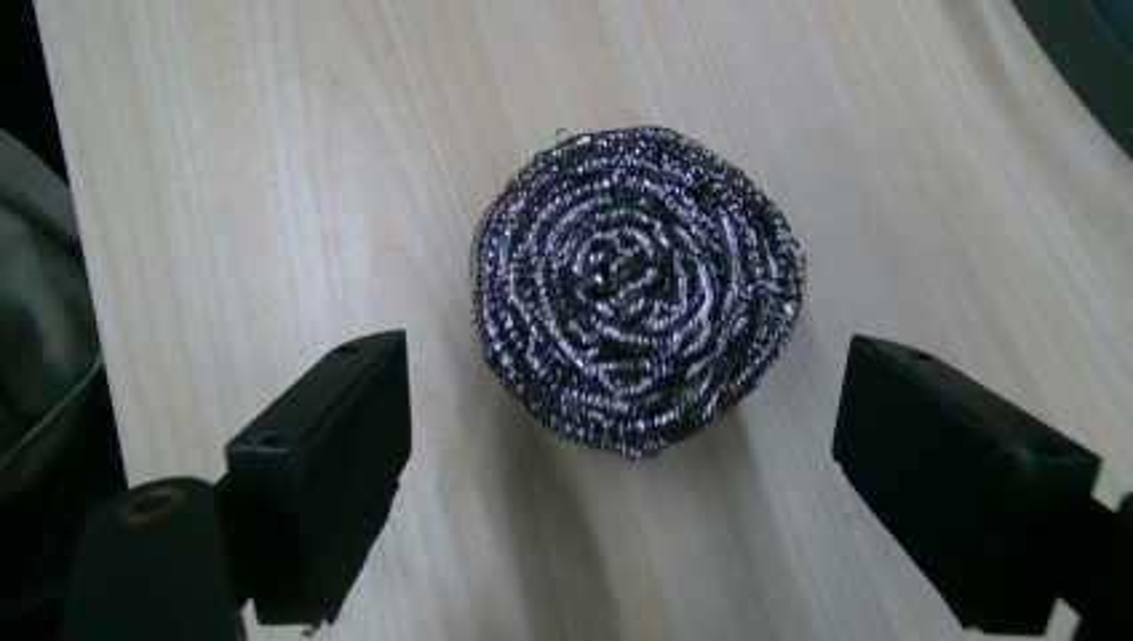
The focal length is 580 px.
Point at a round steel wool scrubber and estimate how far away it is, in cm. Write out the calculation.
Position in the image: (639, 289)
Opposite edges: (517, 174), (740, 397)
Size in pixels = sqrt((740 - 517)**2 + (397 - 174)**2) = 315 px
Real size ~ 5.3 cm
Distance from the camera = focal length * real size / size in pixels = 580 * 5.3 / 315 = 9.8 cm
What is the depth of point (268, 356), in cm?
13.4
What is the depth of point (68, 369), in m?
0.23
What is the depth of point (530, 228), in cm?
9.8
